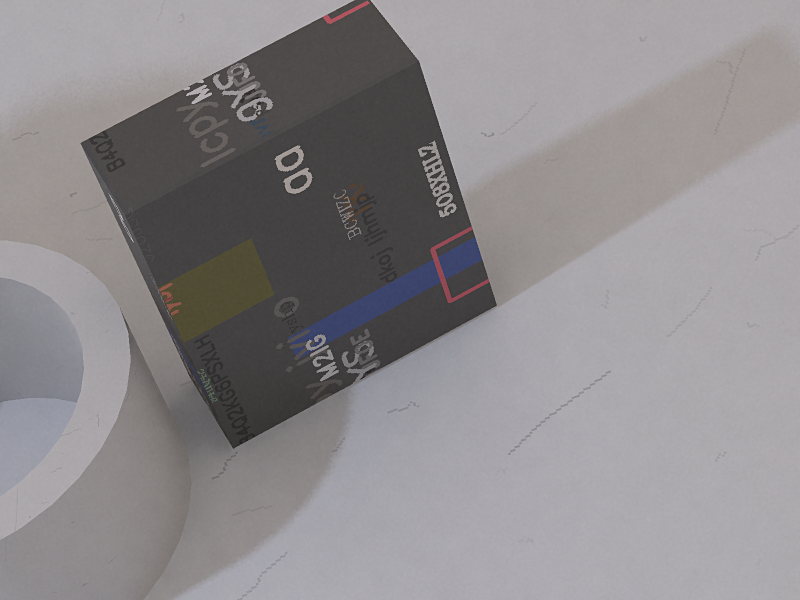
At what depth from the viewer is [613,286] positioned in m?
0.65

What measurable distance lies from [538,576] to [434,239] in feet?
0.28

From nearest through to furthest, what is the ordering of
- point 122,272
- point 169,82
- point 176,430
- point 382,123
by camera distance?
point 382,123 → point 176,430 → point 122,272 → point 169,82

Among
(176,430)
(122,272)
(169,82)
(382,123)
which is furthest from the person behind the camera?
(169,82)

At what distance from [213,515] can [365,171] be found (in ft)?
0.30

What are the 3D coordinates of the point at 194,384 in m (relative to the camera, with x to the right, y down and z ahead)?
(-0.051, 0.021, 0.654)

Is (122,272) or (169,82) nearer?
(122,272)

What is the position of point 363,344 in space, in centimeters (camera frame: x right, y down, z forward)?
(-0.9, 1.1, 63.6)

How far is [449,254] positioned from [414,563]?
0.08 meters

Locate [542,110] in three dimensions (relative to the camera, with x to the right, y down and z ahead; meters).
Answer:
(0.037, -0.050, 0.690)

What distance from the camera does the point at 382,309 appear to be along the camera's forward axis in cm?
63.1

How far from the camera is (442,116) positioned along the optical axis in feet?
2.29

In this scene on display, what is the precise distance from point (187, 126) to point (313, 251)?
0.04m

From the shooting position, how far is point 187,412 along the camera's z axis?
25.61 inches

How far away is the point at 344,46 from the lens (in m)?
0.59

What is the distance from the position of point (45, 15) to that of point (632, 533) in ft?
0.87

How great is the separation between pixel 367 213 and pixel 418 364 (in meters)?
0.05

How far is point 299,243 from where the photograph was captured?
0.60m

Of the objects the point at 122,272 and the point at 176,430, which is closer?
the point at 176,430

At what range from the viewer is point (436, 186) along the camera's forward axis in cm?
61.3

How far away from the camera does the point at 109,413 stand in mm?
591

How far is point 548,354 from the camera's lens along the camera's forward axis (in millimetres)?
635
